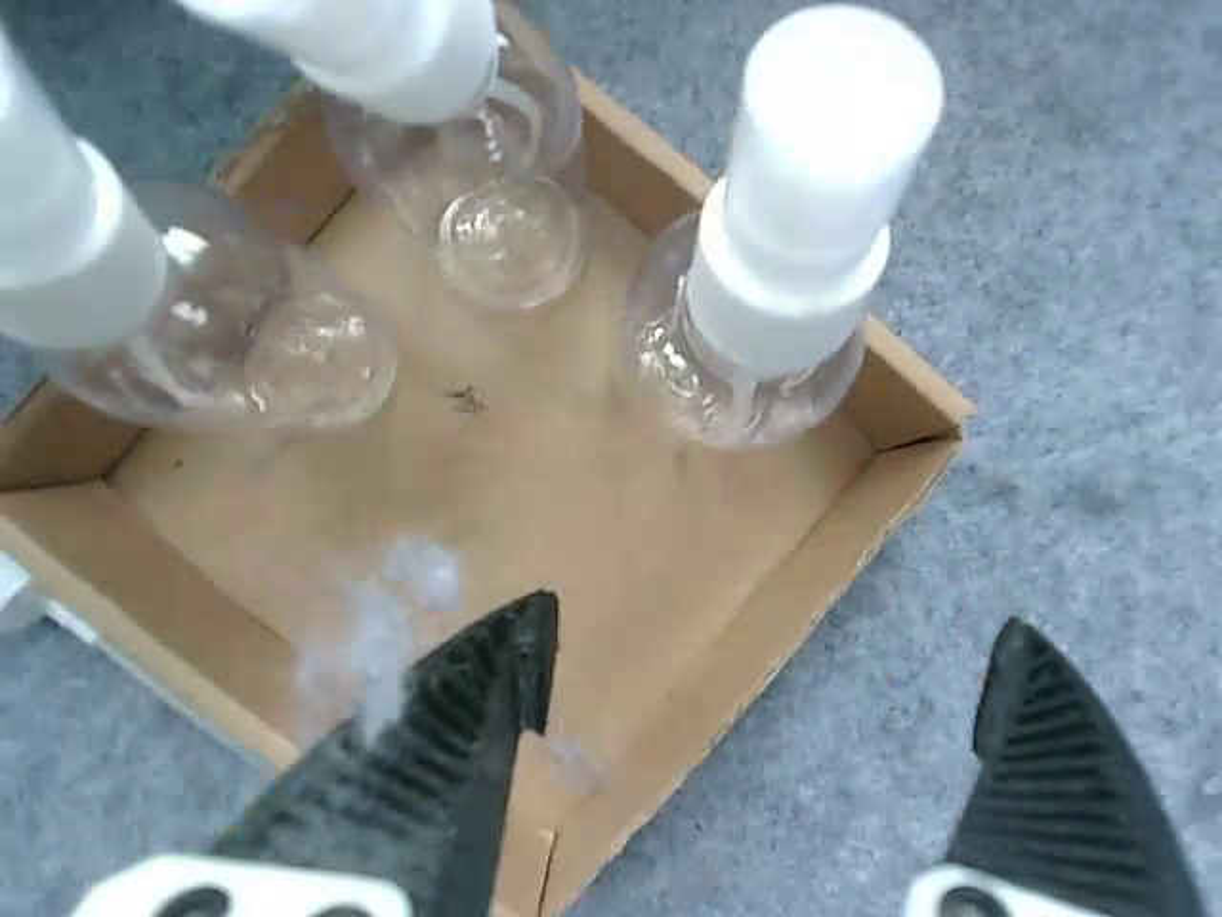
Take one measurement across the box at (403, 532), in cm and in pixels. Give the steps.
True span ≈ 15.4 cm
Endpoints: (231, 737), (705, 177)
Span in the image = sqrt((705 - 231)^2 + (737 - 177)^2) = 734 px
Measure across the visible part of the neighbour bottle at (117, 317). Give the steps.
True span ≈ 3.6 cm
Endpoints: (66, 389), (210, 191)
Span in the image = sqrt((210 - 66)^2 + (389 - 191)^2) = 245 px
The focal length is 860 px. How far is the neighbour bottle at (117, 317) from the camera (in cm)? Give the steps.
Depth = focal length * true span / span in the image = 860 * 3.6 / 245 = 12.6 cm
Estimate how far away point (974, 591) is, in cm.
22.6
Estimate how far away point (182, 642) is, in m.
0.185
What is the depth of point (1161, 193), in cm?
22.9
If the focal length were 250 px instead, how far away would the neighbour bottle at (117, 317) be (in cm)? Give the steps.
Depth = focal length * true span / span in the image = 250 * 3.6 / 245 = 3.7 cm
